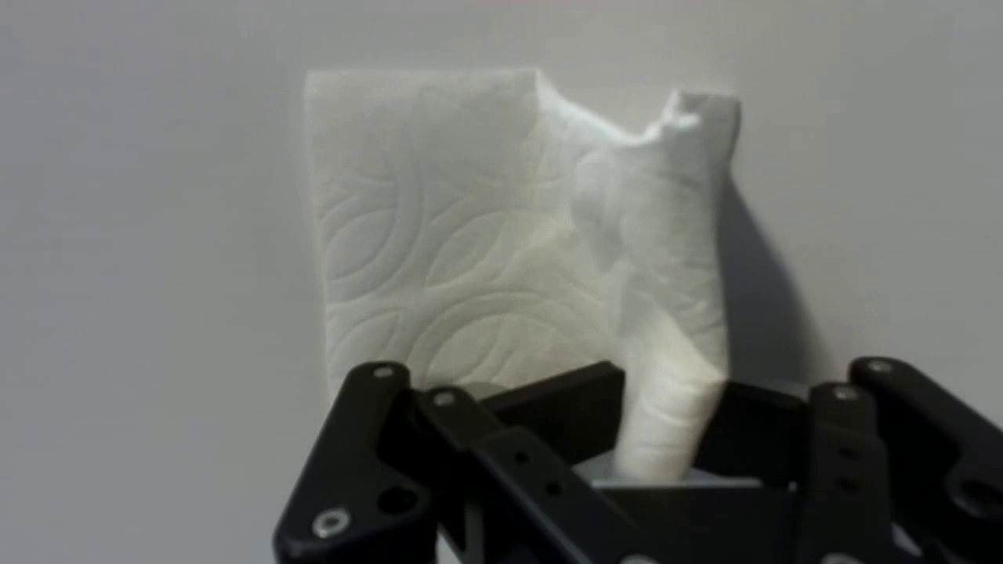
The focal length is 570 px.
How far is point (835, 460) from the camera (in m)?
0.093
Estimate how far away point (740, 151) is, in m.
0.134
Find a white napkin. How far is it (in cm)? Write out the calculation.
Position in the image: (454, 227)
Opposite edges: (318, 262), (721, 282)
Size in pixels = √((721 − 318)² + (282 − 262)²) = 403 px
Physical size ≈ 9.9 cm
Distance = focal length × physical size / size in pixels = 570 × 9.9 / 403 = 14.0 cm
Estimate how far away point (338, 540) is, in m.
0.082
